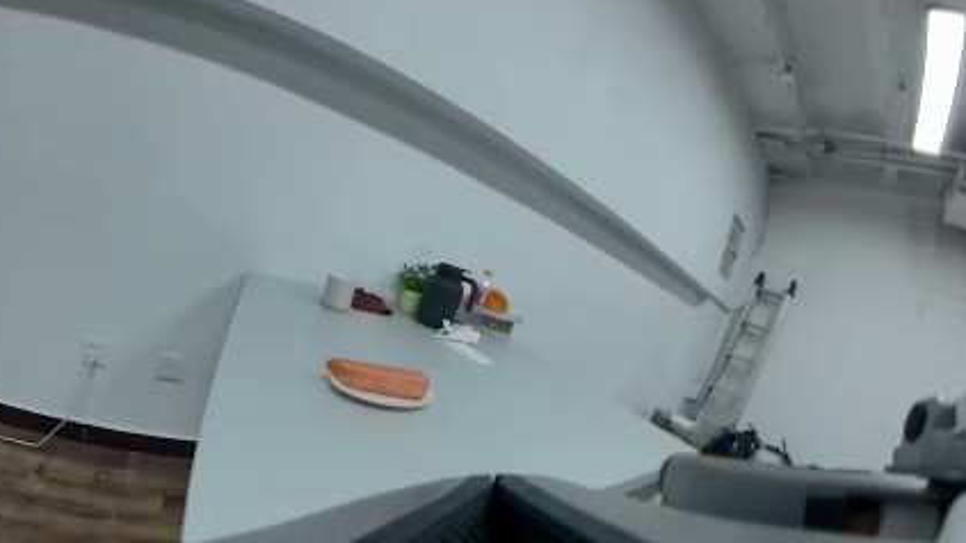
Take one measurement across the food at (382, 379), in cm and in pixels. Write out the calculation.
Actual size: about 15.8 cm
Opposite edges: (328, 370), (427, 388)
Size in pixels = sqrt((427 - 328)^2 + (388 - 370)^2) = 101 px
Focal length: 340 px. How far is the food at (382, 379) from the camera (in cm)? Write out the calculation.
Distance = focal length * actual size / size in pixels = 340 * 15.8 / 101 = 53.2 cm
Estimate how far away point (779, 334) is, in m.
2.572
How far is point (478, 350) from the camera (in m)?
1.028
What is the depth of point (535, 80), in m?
1.132
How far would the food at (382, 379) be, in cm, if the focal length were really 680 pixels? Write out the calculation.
Distance = focal length * actual size / size in pixels = 680 * 15.8 / 101 = 106.4 cm
